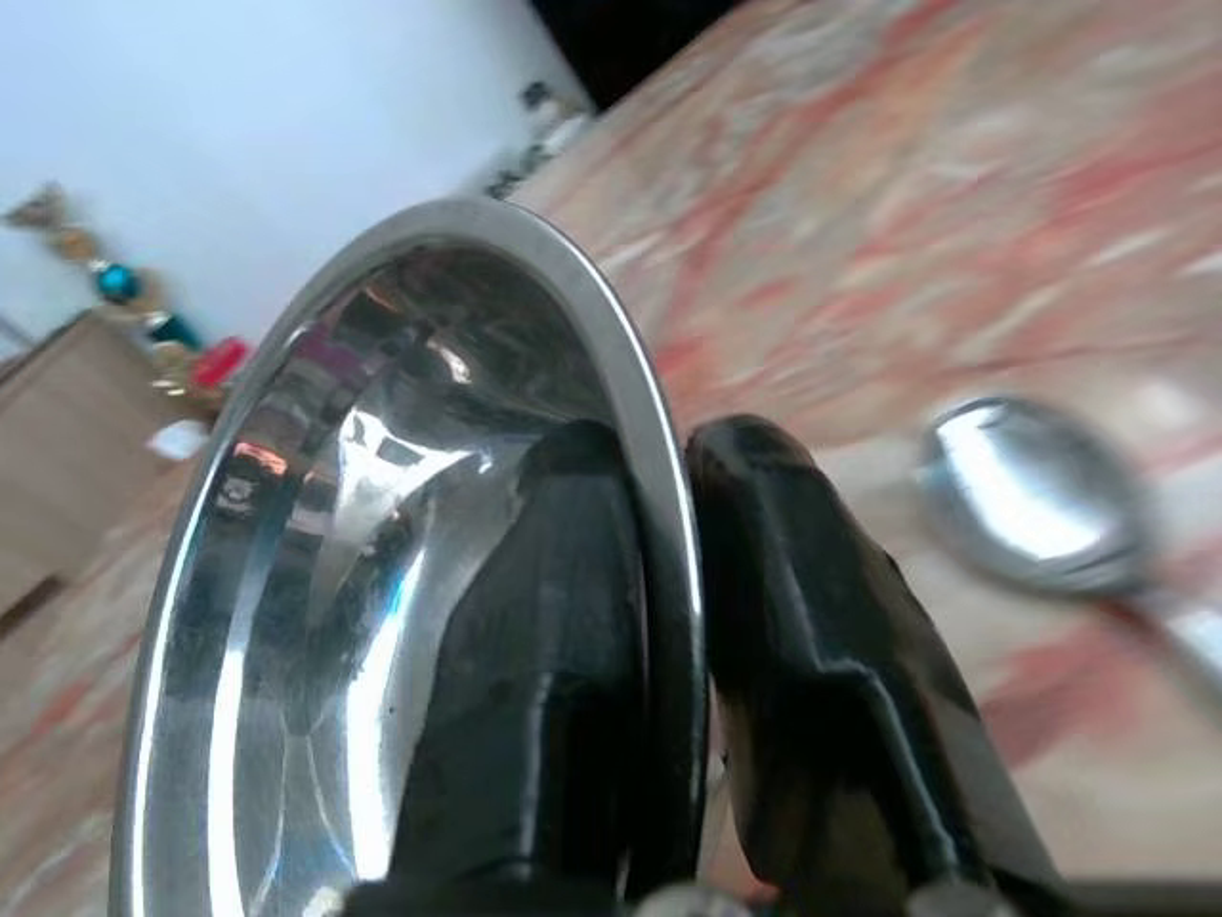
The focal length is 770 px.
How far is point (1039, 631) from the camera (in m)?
0.167
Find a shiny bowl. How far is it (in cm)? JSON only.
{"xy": [384, 537], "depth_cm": 16.9}
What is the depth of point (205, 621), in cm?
17.0
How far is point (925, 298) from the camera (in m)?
0.278
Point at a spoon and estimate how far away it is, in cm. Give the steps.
Position in the image: (1041, 501)
Opposite edges: (1059, 593), (1126, 466)
Apparent span = √((1126 − 1059)² + (593 − 466)²) = 144 px
Actual span ≈ 3.1 cm
Depth = focal length × actual span ÷ apparent span = 770 × 3.1 ÷ 144 = 16.6 cm
